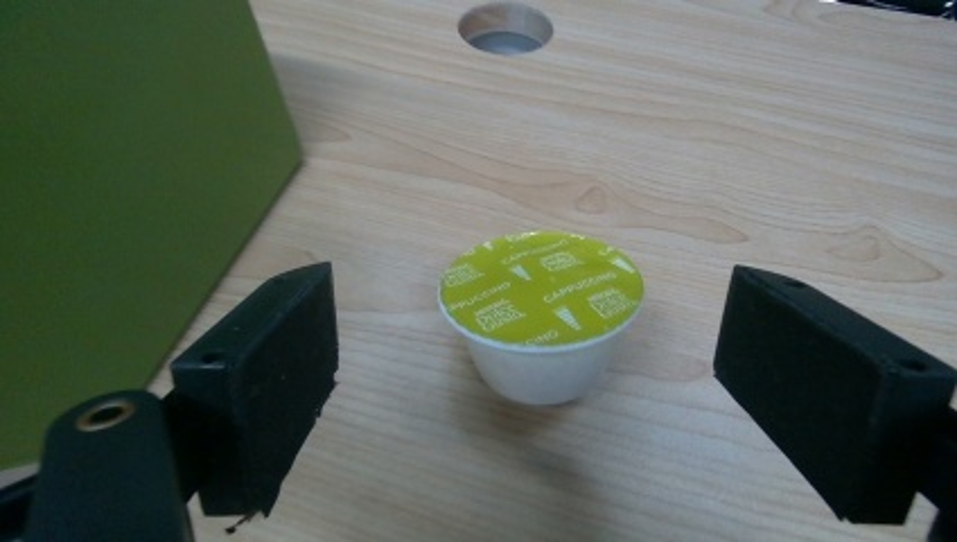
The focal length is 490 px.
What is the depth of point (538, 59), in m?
0.24
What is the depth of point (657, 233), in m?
0.18
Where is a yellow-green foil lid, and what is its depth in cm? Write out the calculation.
Location: (542, 310)
Opposite edges: (441, 289), (642, 289)
Span in pixels = 642 - 441 = 201 px
Physical span ≈ 5.3 cm
Depth = focal length · physical span / span in pixels = 490 · 5.3 / 201 = 12.9 cm
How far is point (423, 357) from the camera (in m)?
0.15
